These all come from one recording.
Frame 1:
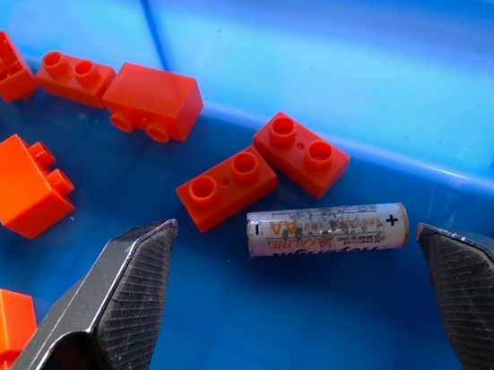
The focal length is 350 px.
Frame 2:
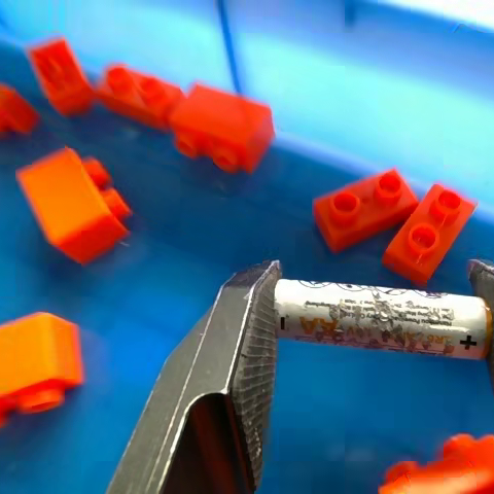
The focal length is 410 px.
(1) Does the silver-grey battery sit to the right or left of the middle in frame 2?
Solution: right
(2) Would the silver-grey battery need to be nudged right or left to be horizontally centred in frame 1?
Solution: left
